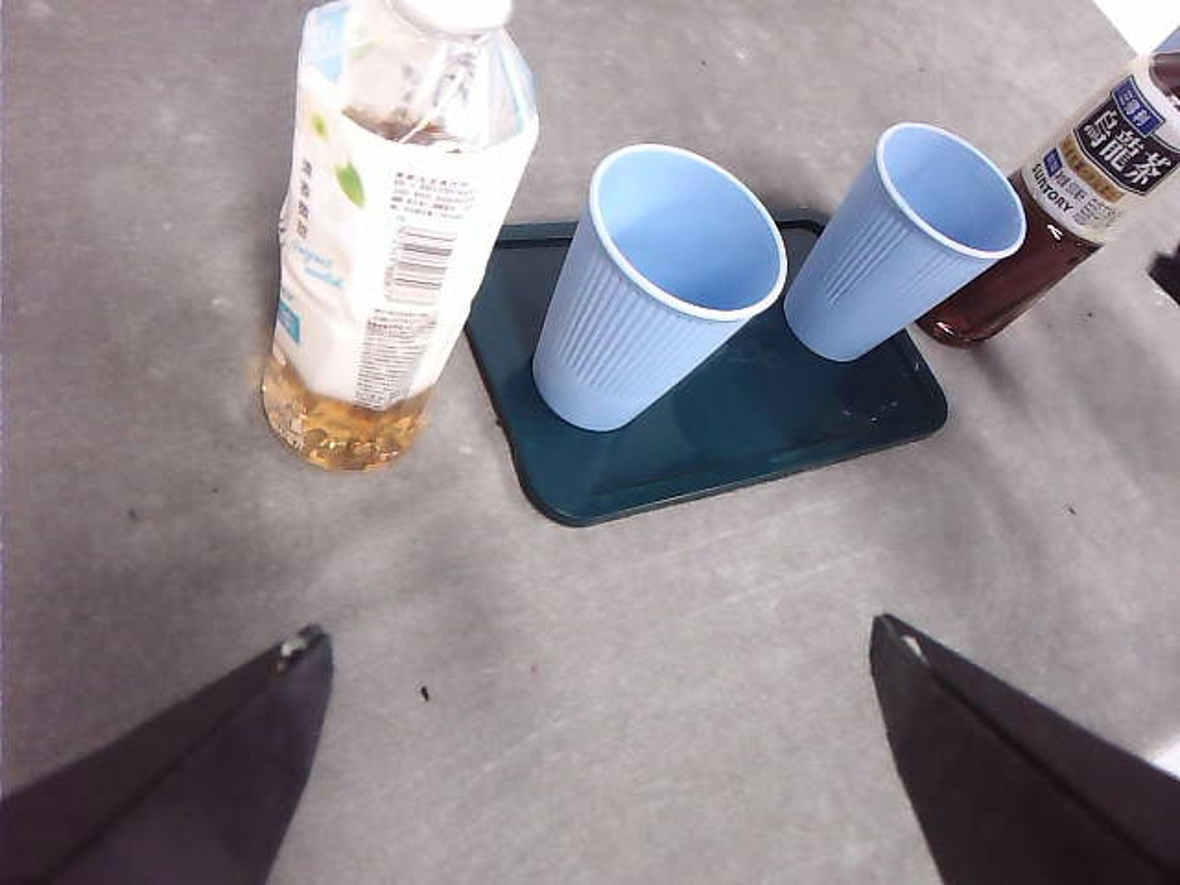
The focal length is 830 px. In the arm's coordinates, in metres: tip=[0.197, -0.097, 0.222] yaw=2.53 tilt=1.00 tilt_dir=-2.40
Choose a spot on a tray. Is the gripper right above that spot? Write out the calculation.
Tray: pixel (767, 410)
Spot straight below the gripper: (411, 859)
Error right in the picture ≈ 0.153 m
Error up in the picture ≈ 0.216 m
Picture right, in the arm's axes = (cos(yaw), sin(yaw)) = (cos(2.53), sin(2.53)) = (-0.819, 0.574)
Picture up, in the arm's axes = (-sin(yaw), cos(yaw)) = (-0.574, -0.819)
Move = error right * picture right + error up * picture up = 0.153 * (-0.819, 0.574) + 0.216 * (-0.574, -0.819) = (-0.249, -0.089) m
Goal = tip + move = (0.197, -0.097) + (-0.249, -0.089) = (-0.052, -0.186) m
Length of the move = sqrt((-0.249)^2 + (-0.089)^2) = 0.264 m
Lined up (within 0.02 m)? 0.264 >= 0.02, so no
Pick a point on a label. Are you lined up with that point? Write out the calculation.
Label: pixel (391, 225)
Spot straight below the gripper: (411, 859)
Error right in the picture ≈ -0.044 m
Error up in the picture ≈ 0.128 m
Picture right, in the arm's axes = (cos(yaw), sin(yaw)) = (cos(2.53), sin(2.53)) = (-0.819, 0.574)
Picture up, in the arm's axes = (-sin(yaw), cos(yaw)) = (-0.574, -0.819)
Move = error right * picture right + error up * picture up = -0.044 * (-0.819, 0.574) + 0.128 * (-0.574, -0.819) = (-0.037, -0.130) m
Goal = tip + move = (0.197, -0.097) + (-0.037, -0.130) = (0.160, -0.227) m
Length of the move = sqrt((-0.037)^2 + (-0.130)^2) = 0.135 m
Lined up (within 0.02 m)? 0.135 >= 0.02, so no
